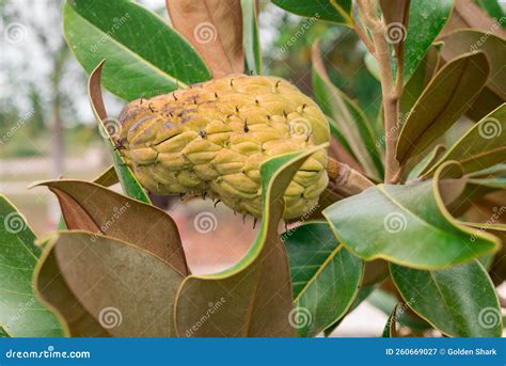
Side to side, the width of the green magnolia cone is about 6 centimetres.
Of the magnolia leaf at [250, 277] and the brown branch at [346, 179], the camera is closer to the magnolia leaf.
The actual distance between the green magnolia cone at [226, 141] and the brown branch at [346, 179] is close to 7 centimetres.
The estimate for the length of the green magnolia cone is 10 centimetres.
